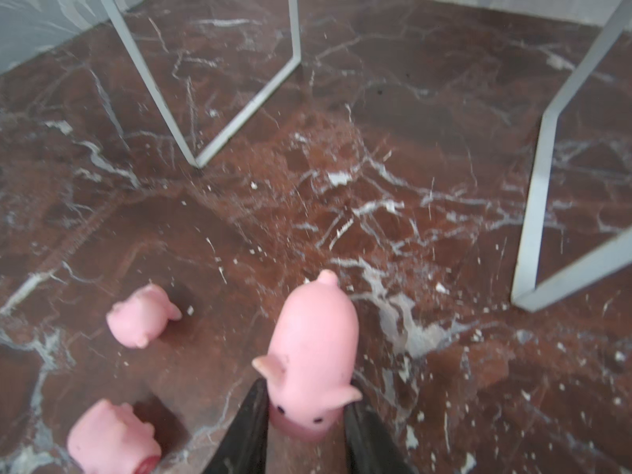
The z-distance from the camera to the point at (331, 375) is eighty-two millimetres.
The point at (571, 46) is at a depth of three hundred thirty-two millimetres.
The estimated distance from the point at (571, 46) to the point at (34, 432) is five hundred ninety-eight millimetres.
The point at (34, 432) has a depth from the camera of one hundred fifty-two millimetres.
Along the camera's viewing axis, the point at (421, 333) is one hundred seventy-four millimetres out.
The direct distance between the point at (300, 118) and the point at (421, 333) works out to two hundred twenty-eight millimetres.
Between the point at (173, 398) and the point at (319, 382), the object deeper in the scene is the point at (173, 398).
